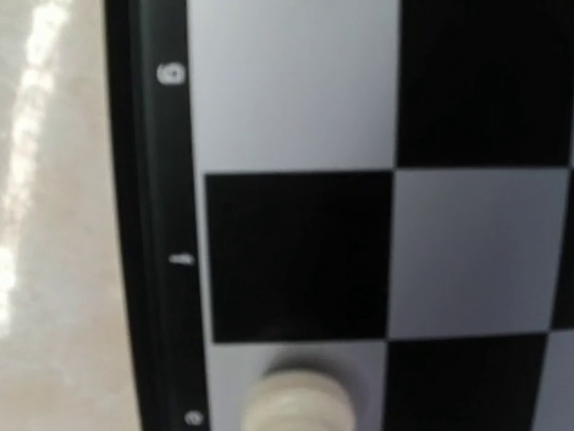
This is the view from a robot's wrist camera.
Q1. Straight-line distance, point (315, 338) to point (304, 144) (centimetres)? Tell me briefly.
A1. About 3.5 cm.

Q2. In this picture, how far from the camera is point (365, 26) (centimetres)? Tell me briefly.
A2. About 9.5 cm.

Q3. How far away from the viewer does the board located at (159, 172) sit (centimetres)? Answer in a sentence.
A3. Its depth is about 10.1 cm.

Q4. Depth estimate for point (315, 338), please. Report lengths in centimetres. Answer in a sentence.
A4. I'd say 11.0 cm.

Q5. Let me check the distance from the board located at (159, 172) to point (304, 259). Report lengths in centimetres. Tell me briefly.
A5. 2.8 cm

